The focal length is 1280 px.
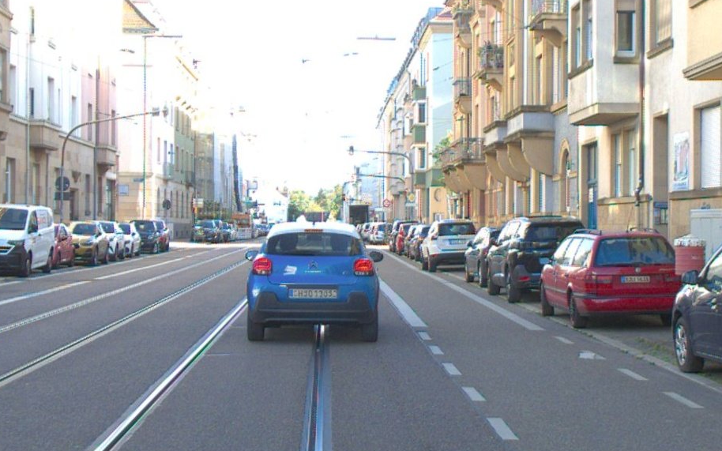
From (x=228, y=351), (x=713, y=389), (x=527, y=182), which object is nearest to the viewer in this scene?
(x=713, y=389)

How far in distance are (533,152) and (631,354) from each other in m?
27.5

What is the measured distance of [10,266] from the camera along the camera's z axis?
116 ft

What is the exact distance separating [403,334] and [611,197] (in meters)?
17.9

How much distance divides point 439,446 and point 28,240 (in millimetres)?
28800

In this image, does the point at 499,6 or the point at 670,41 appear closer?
the point at 670,41

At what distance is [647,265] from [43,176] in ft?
135

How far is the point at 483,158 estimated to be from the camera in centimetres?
6118

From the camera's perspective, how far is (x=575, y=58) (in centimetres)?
3428

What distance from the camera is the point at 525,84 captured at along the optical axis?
160 feet

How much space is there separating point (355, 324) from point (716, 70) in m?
9.58

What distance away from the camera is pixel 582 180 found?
38.5 meters

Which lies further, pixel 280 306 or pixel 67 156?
pixel 67 156

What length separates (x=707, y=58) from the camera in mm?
22272

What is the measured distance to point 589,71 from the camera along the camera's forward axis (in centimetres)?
3218

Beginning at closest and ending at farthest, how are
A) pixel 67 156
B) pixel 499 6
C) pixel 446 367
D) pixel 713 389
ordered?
pixel 713 389
pixel 446 367
pixel 499 6
pixel 67 156

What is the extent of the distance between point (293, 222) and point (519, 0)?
34.2 meters

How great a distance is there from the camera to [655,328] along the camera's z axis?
19013mm

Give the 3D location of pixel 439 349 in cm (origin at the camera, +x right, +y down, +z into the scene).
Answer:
(95, 144, 1554)

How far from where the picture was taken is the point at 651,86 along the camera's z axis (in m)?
30.2

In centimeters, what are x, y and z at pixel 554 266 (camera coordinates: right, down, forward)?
(326, 66, 2146)

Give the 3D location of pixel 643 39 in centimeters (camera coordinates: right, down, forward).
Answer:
(681, -428, 3067)

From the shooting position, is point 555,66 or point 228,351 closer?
point 228,351
